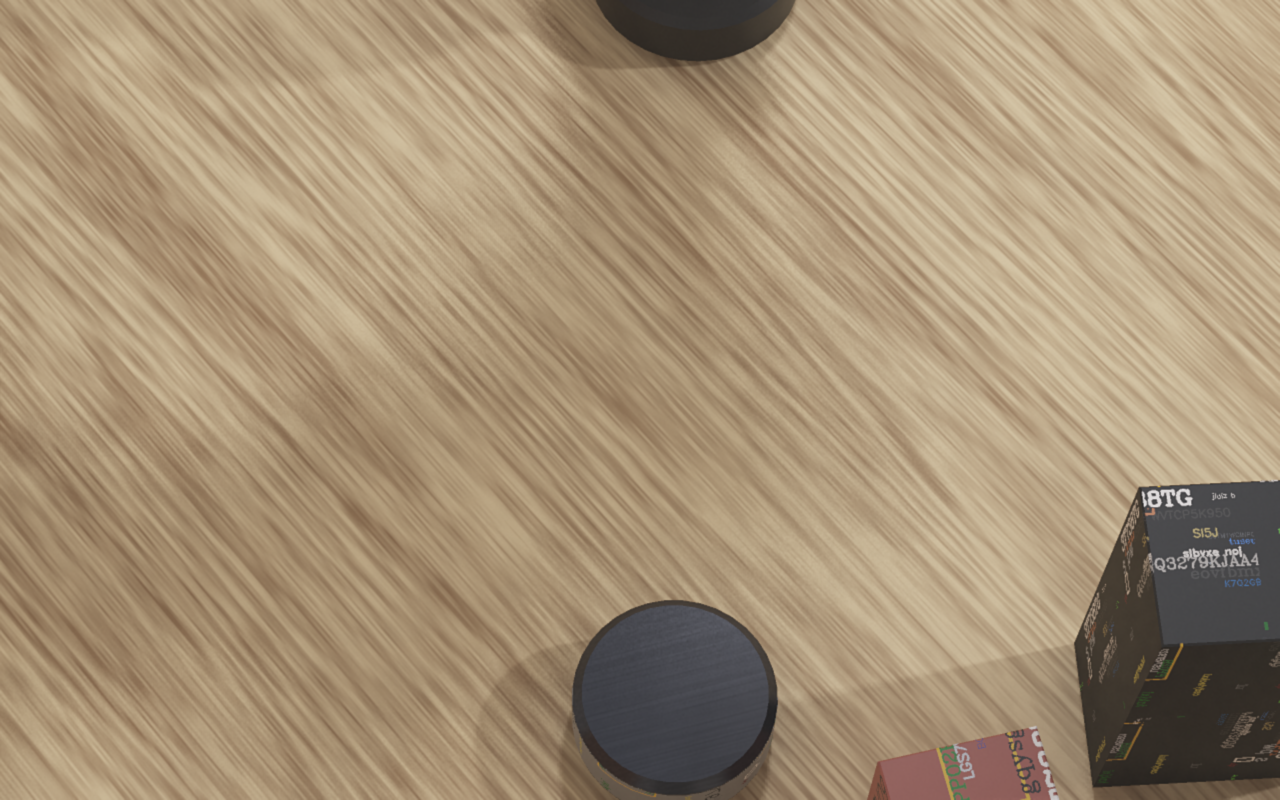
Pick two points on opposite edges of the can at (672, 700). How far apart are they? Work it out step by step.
Real span: about 8.4 cm
Endpoints: (572, 700), (777, 700)
Span in pixels = 777 - 572 = 205 px
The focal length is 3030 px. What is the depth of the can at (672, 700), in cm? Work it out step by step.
Distance from the camera = focal length * real span / span in pixels = 3030 * 8.4 / 205 = 124.2 cm
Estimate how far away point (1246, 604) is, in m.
1.123
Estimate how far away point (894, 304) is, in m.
1.363
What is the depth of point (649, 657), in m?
1.252
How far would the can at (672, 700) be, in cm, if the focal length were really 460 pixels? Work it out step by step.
Distance from the camera = focal length * real span / span in pixels = 460 * 8.4 / 205 = 18.8 cm
